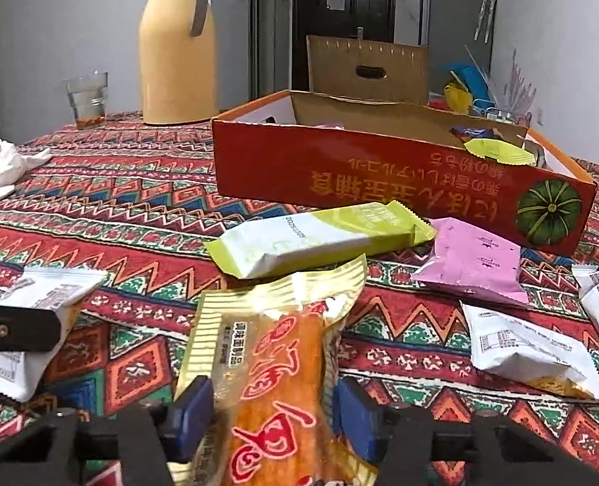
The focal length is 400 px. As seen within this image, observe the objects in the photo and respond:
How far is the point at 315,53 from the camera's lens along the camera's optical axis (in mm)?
1162

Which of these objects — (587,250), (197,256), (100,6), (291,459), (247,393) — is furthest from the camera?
(100,6)

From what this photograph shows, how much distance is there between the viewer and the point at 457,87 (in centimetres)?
252.5

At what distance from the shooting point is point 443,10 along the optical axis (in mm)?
2530

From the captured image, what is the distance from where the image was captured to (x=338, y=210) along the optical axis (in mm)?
286

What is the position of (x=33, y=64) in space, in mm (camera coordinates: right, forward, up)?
(-2340, 2819, 1709)

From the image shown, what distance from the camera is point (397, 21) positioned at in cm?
412.0

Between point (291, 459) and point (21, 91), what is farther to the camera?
point (21, 91)

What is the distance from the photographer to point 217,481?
0.338 feet

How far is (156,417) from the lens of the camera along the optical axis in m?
0.086

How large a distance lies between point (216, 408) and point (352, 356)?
0.079 meters

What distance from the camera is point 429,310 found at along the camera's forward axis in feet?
0.734

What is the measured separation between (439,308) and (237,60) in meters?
3.377

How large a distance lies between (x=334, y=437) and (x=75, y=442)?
78mm

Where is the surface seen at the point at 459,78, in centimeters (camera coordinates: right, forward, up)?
(111.4, 251.0, 117.4)

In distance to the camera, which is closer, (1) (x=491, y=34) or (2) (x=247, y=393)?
(2) (x=247, y=393)

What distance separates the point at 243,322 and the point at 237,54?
335.8 centimetres

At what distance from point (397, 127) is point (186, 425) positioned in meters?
0.484

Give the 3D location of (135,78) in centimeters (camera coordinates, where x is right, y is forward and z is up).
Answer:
(-123.9, 278.1, 131.2)

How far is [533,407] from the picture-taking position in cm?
15.8

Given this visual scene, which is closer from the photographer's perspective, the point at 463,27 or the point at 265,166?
the point at 265,166

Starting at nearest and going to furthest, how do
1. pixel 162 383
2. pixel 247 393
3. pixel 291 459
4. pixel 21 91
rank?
pixel 291 459, pixel 247 393, pixel 162 383, pixel 21 91

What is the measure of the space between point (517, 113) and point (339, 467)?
2358 millimetres
